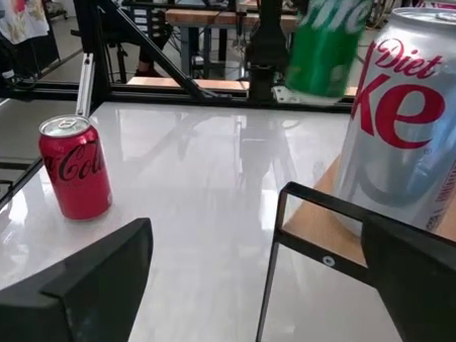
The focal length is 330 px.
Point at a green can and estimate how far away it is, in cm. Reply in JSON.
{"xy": [333, 23], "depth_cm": 30.0}
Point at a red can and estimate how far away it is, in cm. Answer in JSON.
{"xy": [70, 140], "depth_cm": 36.4}
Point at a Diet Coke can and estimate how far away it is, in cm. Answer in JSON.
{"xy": [443, 65], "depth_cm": 13.3}
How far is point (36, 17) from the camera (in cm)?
343.0
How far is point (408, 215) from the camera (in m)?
0.174
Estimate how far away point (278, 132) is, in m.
0.680
